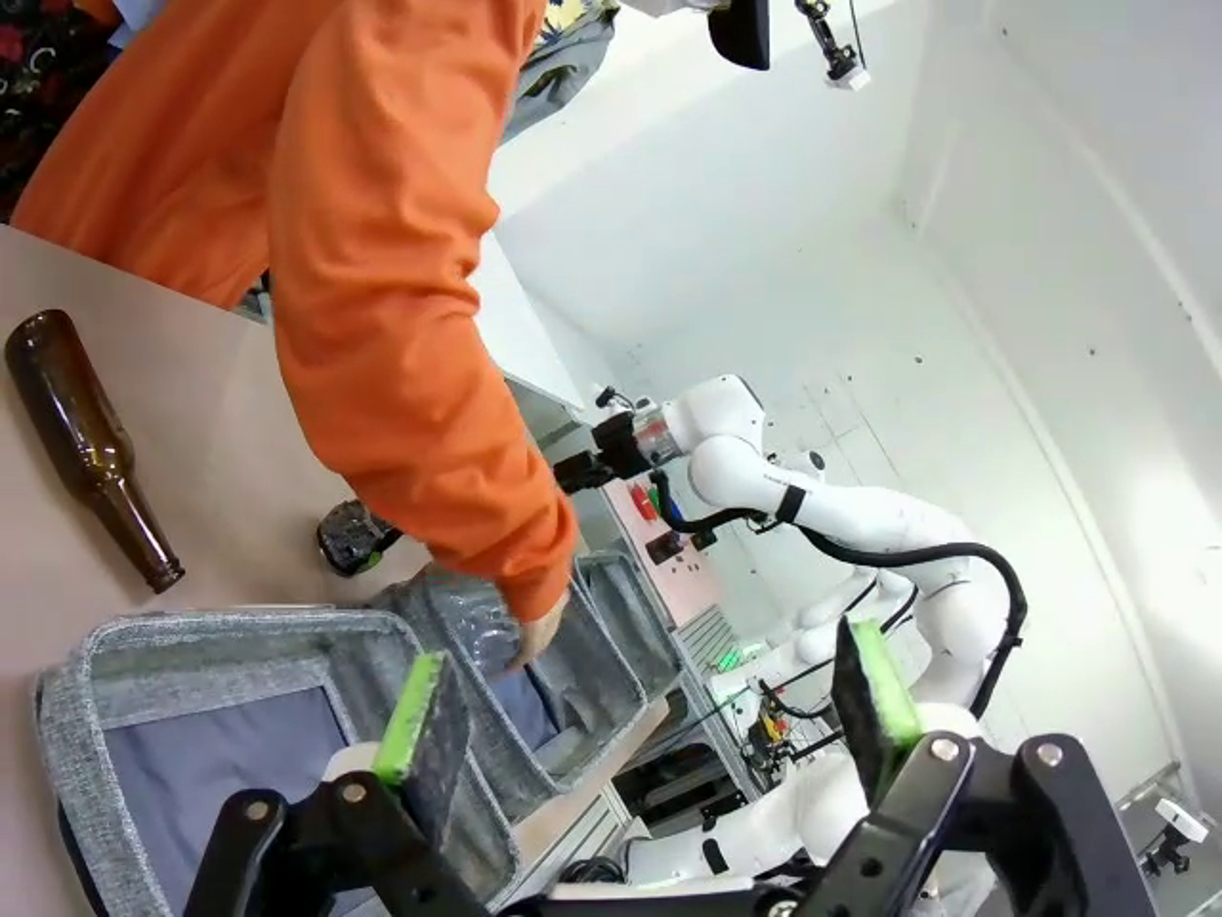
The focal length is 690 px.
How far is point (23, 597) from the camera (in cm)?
28.0
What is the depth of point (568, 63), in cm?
115.1
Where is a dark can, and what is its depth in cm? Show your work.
Location: (354, 537)
Endpoints: (328, 513), (377, 562)
Apparent span = √((377 - 328)² + (562 - 513)²) = 69 px
True span ≈ 6.0 cm
Distance = focal length · true span / apparent span = 690 · 6.0 / 69 = 60.0 cm
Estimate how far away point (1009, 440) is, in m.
3.51
